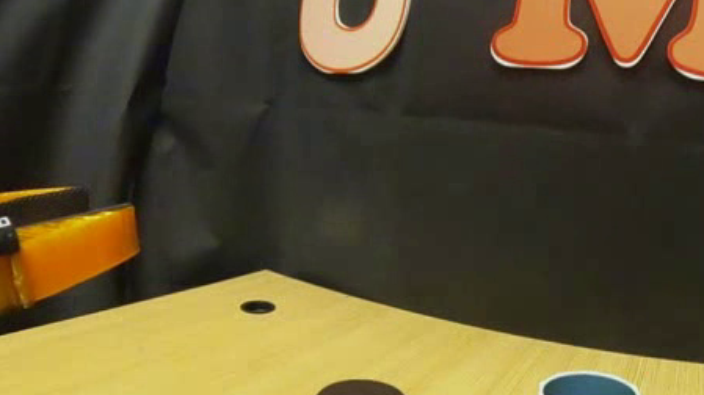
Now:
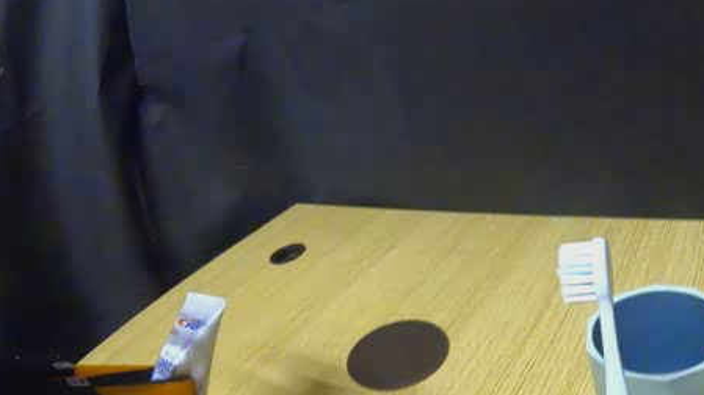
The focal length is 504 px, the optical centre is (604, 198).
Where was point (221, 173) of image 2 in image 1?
[209, 221]
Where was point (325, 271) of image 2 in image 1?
[295, 329]
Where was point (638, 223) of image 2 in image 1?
[570, 348]
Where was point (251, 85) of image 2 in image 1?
[260, 153]
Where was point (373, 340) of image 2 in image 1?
[340, 388]
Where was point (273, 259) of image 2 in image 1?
[243, 308]
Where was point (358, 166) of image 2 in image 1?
[336, 253]
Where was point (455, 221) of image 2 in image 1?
[411, 318]
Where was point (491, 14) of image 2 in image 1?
[492, 157]
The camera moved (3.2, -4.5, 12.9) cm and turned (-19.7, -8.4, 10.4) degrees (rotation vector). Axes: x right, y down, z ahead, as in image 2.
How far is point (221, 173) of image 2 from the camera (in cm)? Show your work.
Match in image 1: (209, 221)
Lens distortion: too large to triangulate
Depth ≈ 66.4 cm
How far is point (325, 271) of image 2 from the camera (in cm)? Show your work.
Match in image 1: (295, 329)
Lens distortion: too large to triangulate
Depth ≈ 54.4 cm
